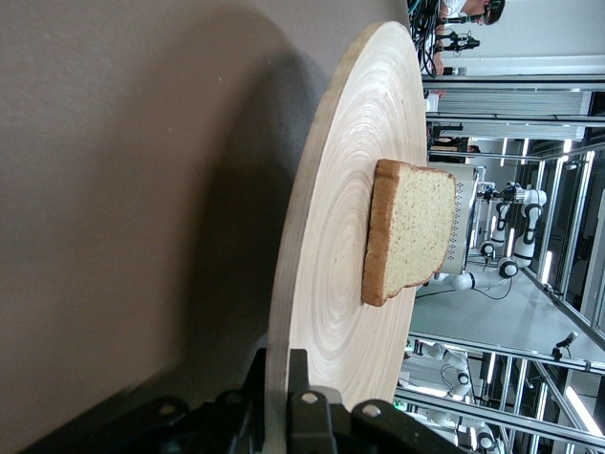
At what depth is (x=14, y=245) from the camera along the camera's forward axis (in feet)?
0.285

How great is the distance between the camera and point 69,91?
0.096 metres

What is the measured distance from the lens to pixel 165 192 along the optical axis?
0.444 feet

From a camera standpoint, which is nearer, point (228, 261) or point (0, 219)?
point (0, 219)

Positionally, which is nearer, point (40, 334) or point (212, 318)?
point (40, 334)

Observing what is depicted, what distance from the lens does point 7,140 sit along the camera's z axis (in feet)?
0.273

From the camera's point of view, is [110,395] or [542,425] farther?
[542,425]

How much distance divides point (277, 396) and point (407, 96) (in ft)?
0.717

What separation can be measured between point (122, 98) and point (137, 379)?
0.095m

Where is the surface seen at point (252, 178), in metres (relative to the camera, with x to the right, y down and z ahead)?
(-0.027, -0.026, 0.199)

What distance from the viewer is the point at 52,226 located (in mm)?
95

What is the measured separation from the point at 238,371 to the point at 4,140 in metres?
0.160

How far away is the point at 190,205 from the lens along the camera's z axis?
150mm

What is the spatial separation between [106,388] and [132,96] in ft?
0.306

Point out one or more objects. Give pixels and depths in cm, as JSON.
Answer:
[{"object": "bread", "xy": [412, 232], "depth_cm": 27.6}, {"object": "plate", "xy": [349, 187], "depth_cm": 21.7}]

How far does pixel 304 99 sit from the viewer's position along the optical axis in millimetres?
263

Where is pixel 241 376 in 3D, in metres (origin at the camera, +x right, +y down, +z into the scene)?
(-0.035, 0.085, 0.209)

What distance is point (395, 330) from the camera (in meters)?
0.336
